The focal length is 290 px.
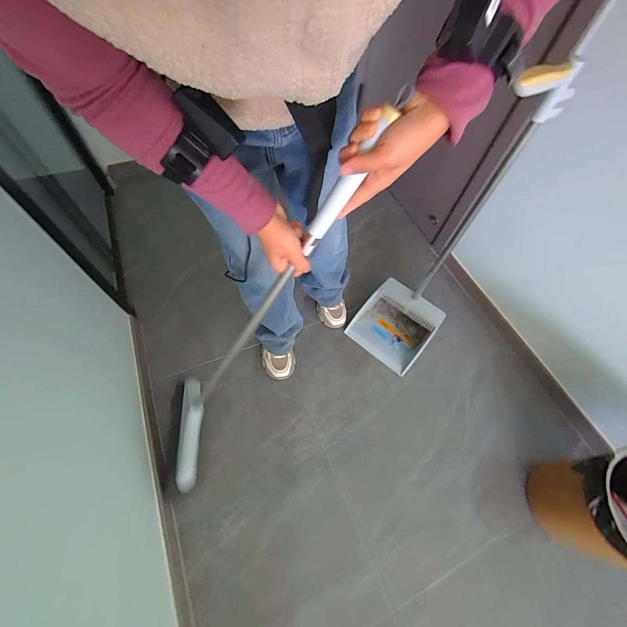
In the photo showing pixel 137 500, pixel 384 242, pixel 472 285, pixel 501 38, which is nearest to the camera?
pixel 501 38

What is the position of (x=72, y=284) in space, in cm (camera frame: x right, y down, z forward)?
(-59.6, -7.3, 72.3)

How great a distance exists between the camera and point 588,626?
0.852m

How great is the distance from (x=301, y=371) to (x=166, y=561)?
1.931 ft

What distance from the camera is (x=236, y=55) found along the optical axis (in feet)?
0.606

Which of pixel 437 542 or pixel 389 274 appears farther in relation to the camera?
pixel 389 274

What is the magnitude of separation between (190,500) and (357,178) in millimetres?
903

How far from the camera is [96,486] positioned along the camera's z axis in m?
0.658

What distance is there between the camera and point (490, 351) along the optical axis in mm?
1081

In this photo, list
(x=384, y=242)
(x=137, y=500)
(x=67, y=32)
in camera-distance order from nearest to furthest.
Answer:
(x=67, y=32)
(x=137, y=500)
(x=384, y=242)

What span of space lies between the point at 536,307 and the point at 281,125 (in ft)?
3.176

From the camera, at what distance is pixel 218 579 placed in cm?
72.9

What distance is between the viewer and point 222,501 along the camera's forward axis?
81.1cm

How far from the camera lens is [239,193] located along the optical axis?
349 mm

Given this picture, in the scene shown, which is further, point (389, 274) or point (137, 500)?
point (389, 274)

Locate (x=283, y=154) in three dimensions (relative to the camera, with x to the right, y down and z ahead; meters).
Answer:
(-0.051, -0.273, 0.502)

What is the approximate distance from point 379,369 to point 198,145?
0.884 metres

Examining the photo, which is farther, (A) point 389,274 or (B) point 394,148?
(A) point 389,274

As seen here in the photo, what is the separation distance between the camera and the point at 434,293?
46.22 inches

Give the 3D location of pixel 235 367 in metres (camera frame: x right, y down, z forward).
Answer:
(-0.255, 0.176, 0.955)

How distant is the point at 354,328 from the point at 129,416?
2.468 ft

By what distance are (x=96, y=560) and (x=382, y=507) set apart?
0.682 meters

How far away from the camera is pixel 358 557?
2.532 ft
